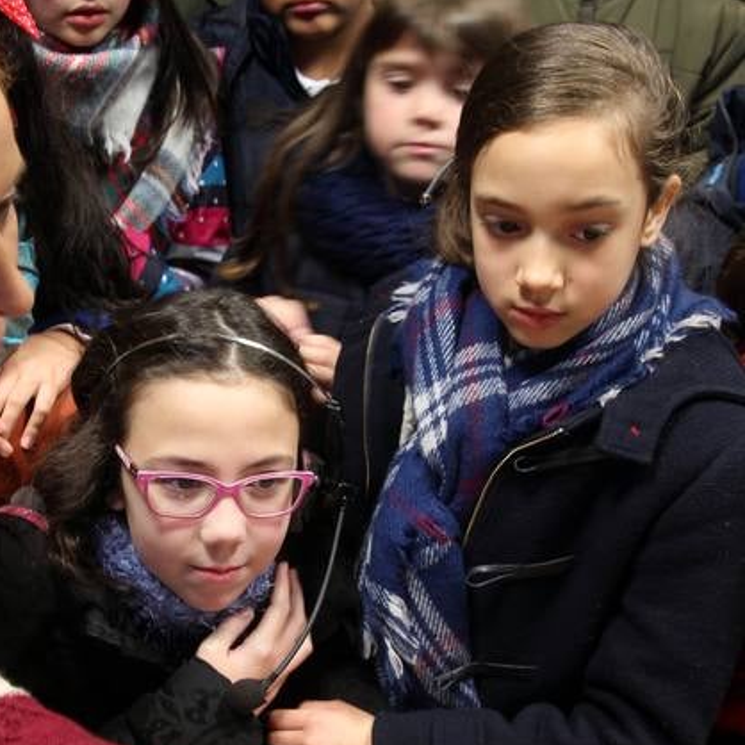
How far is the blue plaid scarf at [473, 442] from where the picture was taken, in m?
Roughly 1.50 meters.
